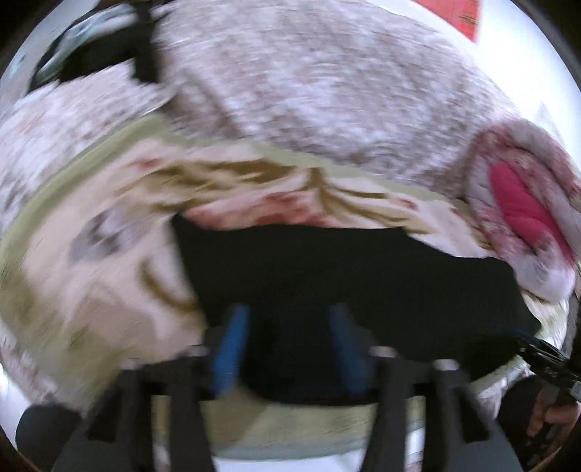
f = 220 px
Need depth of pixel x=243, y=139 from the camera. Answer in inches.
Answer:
15.8
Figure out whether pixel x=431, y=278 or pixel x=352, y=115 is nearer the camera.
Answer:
pixel x=431, y=278
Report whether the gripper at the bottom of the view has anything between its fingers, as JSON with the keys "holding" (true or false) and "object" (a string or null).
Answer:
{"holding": false, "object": null}
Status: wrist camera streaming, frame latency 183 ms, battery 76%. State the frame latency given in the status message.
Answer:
The frame latency is 183 ms.
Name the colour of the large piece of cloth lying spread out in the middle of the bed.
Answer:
Black
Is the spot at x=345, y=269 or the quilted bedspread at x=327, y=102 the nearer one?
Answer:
spot at x=345, y=269
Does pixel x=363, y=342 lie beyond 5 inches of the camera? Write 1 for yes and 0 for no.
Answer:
0
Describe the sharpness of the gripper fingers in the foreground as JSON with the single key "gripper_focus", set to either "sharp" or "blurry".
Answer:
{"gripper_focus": "blurry"}
